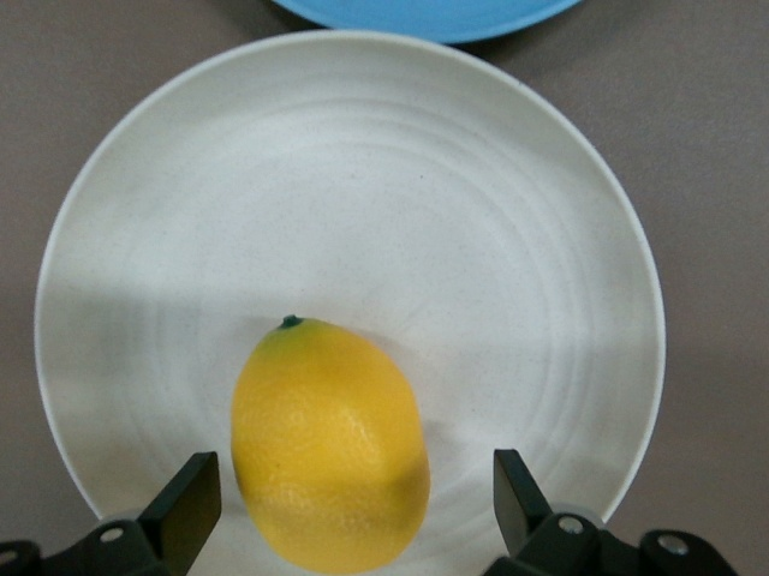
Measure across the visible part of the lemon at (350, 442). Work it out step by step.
True size ≈ 6.4 cm
Edges: (233, 464), (422, 429)
Size in pixels = sqrt((422 - 233)^2 + (464 - 429)^2) = 192 px
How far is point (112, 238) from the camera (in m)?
0.16
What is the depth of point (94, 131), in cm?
18.9
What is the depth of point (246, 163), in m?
0.17
